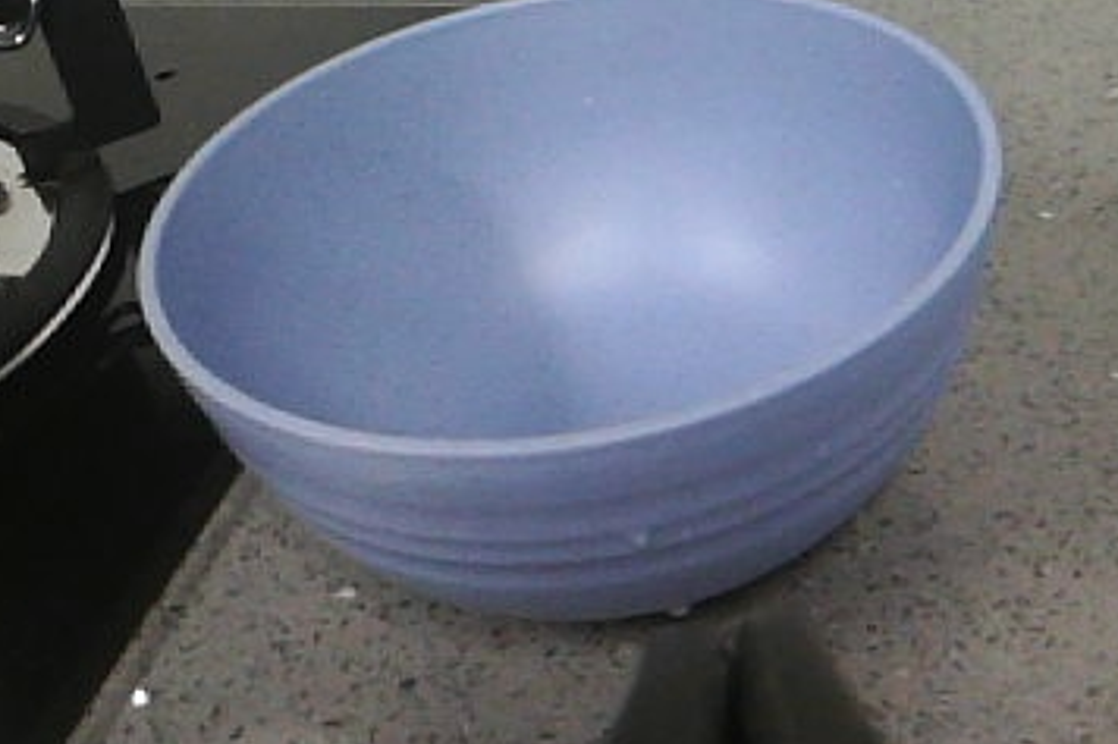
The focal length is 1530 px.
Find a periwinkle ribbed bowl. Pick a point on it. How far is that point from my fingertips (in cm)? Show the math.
Where the fingertips would meet: pixel (752, 733), depth: about 11.7 cm
Periwinkle ribbed bowl: pixel (569, 290), depth: about 33.8 cm
Ahead = object depth - fingertip depth = 33.8 - 11.7 = 22.1 cm
Right of the fingertips: about -3.9 cm
Down from the fingertips: about -3.8 cm
Straight-line distance = sqrt(ahead^2 + right^2 + down^2) = sqrt(22.1^2 + (-3.9)^2 + (-3.8)^2) = 22.8 cm
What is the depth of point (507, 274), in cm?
33.4
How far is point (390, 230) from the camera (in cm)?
32.0
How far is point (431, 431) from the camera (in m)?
0.31
